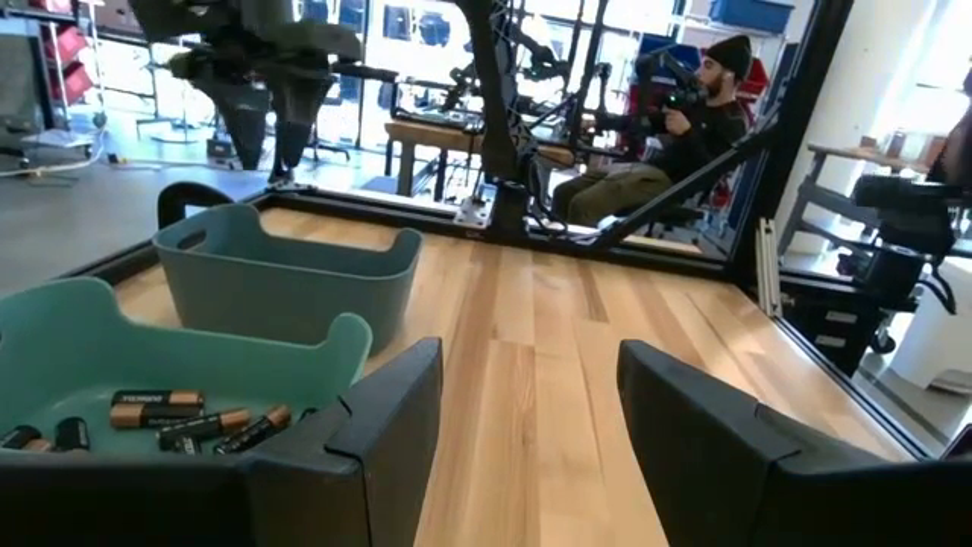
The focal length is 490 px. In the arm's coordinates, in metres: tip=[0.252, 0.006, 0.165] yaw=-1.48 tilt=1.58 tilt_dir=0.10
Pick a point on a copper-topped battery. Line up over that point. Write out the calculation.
Copper-topped battery: at (129, 417)
Where the gripper would land: below the picture
Offset right in the picture ≈ -0.211 m
Offset up in the picture ≈ 0.152 m
Picture right, in the arm's axes = (cos(yaw), sin(yaw)) = (cos(-1.48), sin(-1.48)) = (0.091, -0.996)
Picture up, in the arm's axes = (-sin(yaw), cos(yaw)) = (0.996, 0.091)
Move = offset right * picture right + offset up * picture up = -0.211 * (0.091, -0.996) + 0.152 * (0.996, 0.091) = (0.132, 0.224) m
New position = tip + move = (0.252, 0.006) + (0.132, 0.224) = (0.384, 0.230) m
Length of the move = sqrt(0.132^2 + 0.224^2) = 0.260 m
Already lined up (within 0.02 m)? 0.260 >= 0.02, so no
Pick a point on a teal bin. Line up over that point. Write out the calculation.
Teal bin: at (261, 286)
Where the gripper would land: below the picture
Offset right in the picture ≈ -0.175 m
Offset up in the picture ≈ 0.253 m
Picture right, in the arm's axes = (cos(yaw), sin(yaw)) = (cos(-1.48), sin(-1.48)) = (0.091, -0.996)
Picture up, in the arm's axes = (-sin(yaw), cos(yaw)) = (0.996, 0.091)
Move = offset right * picture right + offset up * picture up = -0.175 * (0.091, -0.996) + 0.253 * (0.996, 0.091) = (0.236, 0.197) m
New position = tip + move = (0.252, 0.006) + (0.236, 0.197) = (0.488, 0.203) m
Length of the move = sqrt(0.236^2 + 0.197^2) = 0.307 m
Already lined up (within 0.02 m)? 0.307 >= 0.02, so no
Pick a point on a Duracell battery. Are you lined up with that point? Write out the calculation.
Duracell battery: at (210, 426)
Where the gripper would land: below the picture
Offset right in the picture ≈ -0.163 m
Offset up in the picture ≈ 0.152 m
Picture right, in the arm's axes = (cos(yaw), sin(yaw)) = (cos(-1.48), sin(-1.48)) = (0.091, -0.996)
Picture up, in the arm's axes = (-sin(yaw), cos(yaw)) = (0.996, 0.091)
Move = offset right * picture right + offset up * picture up = -0.163 * (0.091, -0.996) + 0.152 * (0.996, 0.091) = (0.137, 0.176) m
New position = tip + move = (0.252, 0.006) + (0.137, 0.176) = (0.389, 0.182) m
Length of the move = sqrt(0.137^2 + 0.176^2) = 0.223 m
Lined up (within 0.02 m)? 0.223 >= 0.02, so no
